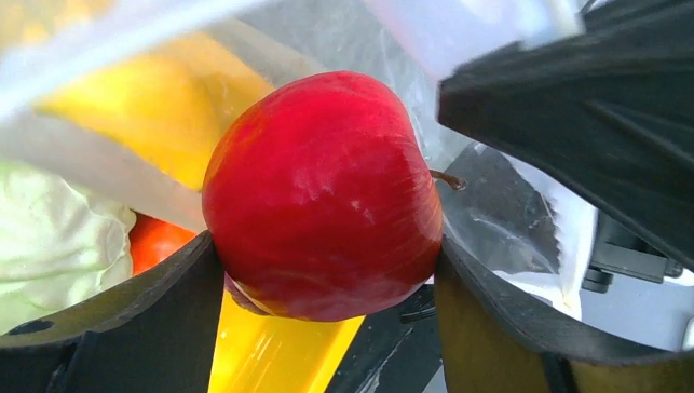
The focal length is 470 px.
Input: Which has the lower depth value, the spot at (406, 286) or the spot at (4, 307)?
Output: The spot at (406, 286)
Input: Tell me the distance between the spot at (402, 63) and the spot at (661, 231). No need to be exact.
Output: ~11 inches
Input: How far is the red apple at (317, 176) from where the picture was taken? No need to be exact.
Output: ~5 inches
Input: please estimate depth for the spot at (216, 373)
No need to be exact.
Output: ~12 inches
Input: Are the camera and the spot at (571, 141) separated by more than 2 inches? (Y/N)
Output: Y
